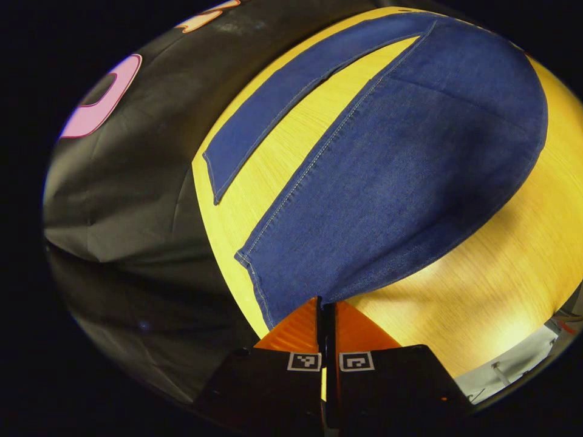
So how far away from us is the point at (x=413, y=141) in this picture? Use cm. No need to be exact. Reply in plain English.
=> The point at (x=413, y=141) lies at roughly 13 centimeters from the camera.
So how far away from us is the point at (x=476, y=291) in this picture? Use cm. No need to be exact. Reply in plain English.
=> The point at (x=476, y=291) lies at roughly 8 centimeters from the camera.
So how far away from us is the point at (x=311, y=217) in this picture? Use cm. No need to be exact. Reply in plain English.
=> The point at (x=311, y=217) lies at roughly 19 centimeters from the camera.
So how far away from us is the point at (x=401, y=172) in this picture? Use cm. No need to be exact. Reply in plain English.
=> The point at (x=401, y=172) lies at roughly 13 centimeters from the camera.
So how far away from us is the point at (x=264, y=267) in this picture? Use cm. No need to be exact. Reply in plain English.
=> The point at (x=264, y=267) lies at roughly 23 centimeters from the camera.
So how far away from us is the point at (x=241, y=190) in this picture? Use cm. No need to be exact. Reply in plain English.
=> The point at (x=241, y=190) lies at roughly 31 centimeters from the camera.
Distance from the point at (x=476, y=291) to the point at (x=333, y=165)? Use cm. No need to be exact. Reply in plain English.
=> The point at (x=333, y=165) and the point at (x=476, y=291) are 18 centimeters apart.
